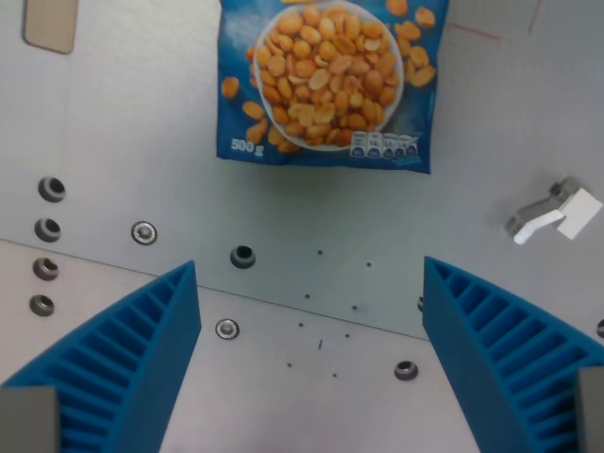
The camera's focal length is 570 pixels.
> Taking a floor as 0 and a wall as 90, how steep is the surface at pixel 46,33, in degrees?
0 degrees
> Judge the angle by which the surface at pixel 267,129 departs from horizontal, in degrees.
13 degrees
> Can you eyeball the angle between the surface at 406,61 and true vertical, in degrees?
74 degrees
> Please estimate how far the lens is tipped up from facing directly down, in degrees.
22 degrees
